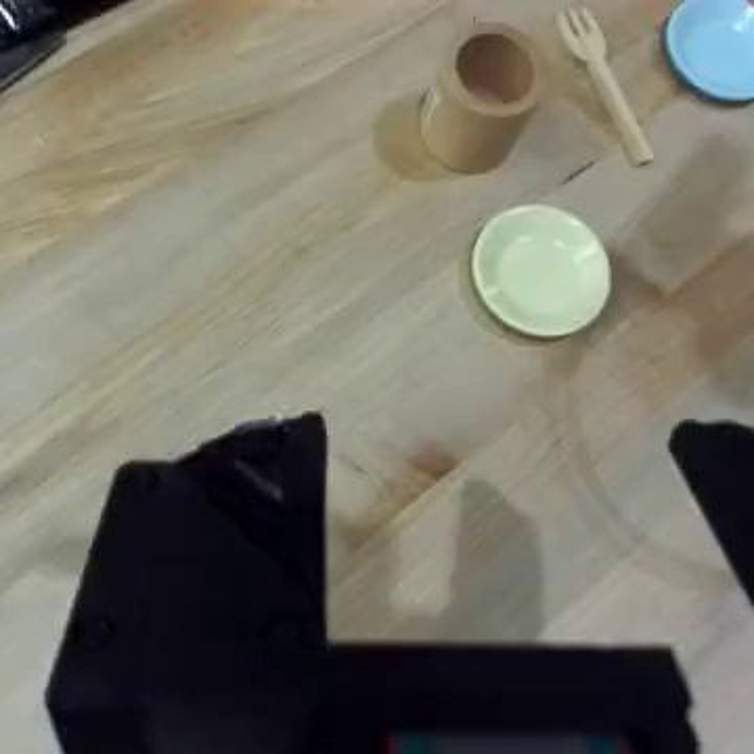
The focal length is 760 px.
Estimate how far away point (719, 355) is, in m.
0.438
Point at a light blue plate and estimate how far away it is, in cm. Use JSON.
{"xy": [723, 38], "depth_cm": 49.1}
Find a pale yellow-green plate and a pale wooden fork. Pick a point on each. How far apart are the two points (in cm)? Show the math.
Pale yellow-green plate: pixel (537, 260), depth ≈ 43.6 cm
Pale wooden fork: pixel (583, 38), depth ≈ 48.0 cm
Gap in the image plane ≈ 15.2 cm
Depth gap = 48.0 − 43.6 = 4.4 cm
Total distance = √(gap in the image plane² + depth gap²) = √(15.2² + 4.4²) = 15.8 cm
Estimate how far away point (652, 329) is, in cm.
43.7
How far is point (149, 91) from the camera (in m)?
0.441
